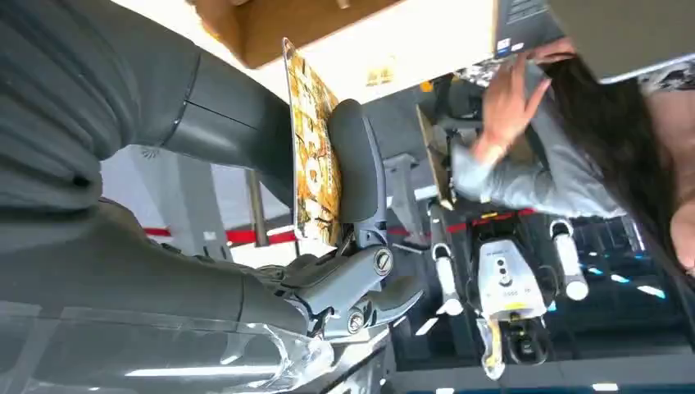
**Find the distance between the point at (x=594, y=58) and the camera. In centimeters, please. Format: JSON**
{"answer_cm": 24.1}

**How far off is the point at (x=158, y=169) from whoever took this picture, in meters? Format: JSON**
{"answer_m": 1.241}

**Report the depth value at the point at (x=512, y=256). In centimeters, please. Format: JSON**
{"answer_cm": 173.6}

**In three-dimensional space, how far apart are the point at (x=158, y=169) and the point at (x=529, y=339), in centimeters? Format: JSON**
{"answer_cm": 184.8}

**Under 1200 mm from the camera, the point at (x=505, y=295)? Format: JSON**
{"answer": false}

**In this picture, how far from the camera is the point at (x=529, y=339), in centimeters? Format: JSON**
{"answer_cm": 176.4}

